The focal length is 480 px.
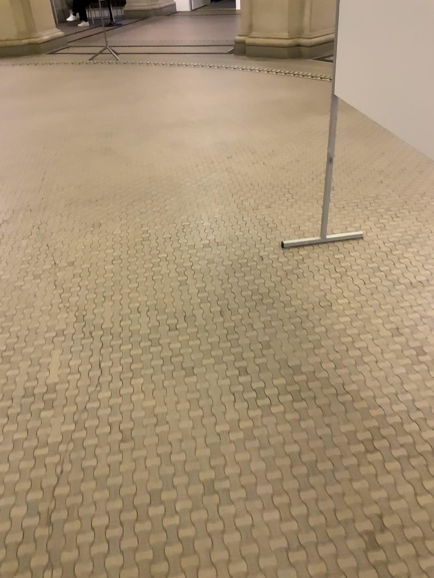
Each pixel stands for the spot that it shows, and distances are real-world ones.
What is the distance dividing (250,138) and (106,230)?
174cm

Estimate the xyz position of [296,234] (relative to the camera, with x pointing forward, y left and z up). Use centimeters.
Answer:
(260, -43, 26)

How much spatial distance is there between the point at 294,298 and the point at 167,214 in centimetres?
109

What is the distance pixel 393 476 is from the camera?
4.60 feet

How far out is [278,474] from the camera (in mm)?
1427

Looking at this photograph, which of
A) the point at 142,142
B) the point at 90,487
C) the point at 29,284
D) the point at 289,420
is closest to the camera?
the point at 90,487

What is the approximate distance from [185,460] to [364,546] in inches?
21.7

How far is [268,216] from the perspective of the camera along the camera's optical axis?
2779mm

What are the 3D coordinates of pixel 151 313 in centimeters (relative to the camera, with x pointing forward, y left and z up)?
(209, 28, -14)

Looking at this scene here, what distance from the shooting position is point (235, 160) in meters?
3.54

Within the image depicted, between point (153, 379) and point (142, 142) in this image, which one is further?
point (142, 142)

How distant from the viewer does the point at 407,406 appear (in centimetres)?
159

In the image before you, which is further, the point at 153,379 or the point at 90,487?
the point at 153,379

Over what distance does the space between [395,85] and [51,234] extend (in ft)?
6.50

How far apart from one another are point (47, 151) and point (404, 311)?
3.18 m

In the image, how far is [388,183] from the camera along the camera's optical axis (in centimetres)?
304

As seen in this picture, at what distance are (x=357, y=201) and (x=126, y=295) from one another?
4.96ft

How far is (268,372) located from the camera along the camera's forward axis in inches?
69.5

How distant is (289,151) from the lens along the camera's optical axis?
3.64 metres

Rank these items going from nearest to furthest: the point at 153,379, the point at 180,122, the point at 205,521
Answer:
the point at 205,521, the point at 153,379, the point at 180,122

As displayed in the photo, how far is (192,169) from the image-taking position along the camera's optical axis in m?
3.43

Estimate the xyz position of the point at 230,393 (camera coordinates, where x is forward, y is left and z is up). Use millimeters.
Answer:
(1695, -51, -389)

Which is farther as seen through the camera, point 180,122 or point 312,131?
point 180,122
